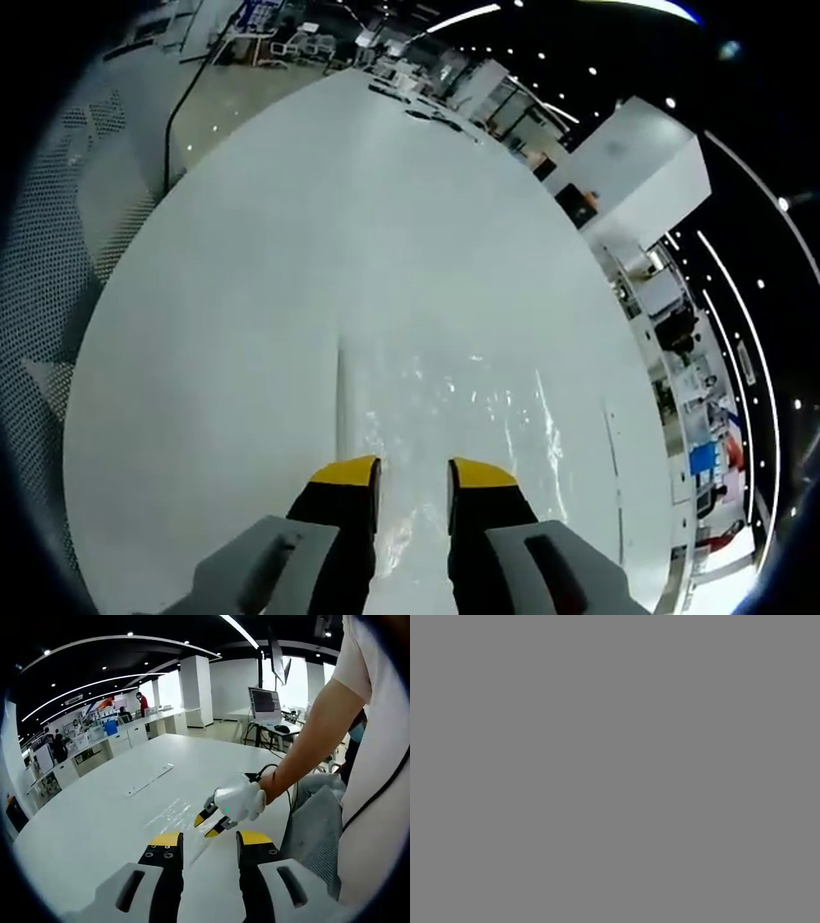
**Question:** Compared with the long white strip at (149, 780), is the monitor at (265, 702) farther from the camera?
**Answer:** Yes

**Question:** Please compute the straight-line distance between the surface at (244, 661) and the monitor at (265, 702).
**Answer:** About 4.03 m, straight-line.

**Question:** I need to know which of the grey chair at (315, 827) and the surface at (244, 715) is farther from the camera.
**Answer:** The surface at (244, 715) is farther.

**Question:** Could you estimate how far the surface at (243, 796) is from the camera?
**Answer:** It's roughly 0.20 m from the lens.

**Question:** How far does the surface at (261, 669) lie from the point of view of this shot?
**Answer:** I'd say 0.74 m.

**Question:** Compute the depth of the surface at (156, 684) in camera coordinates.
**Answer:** The camera is 4.92 m from the surface at (156, 684).

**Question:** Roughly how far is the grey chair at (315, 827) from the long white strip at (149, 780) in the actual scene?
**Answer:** My estimate is 0.66 m.

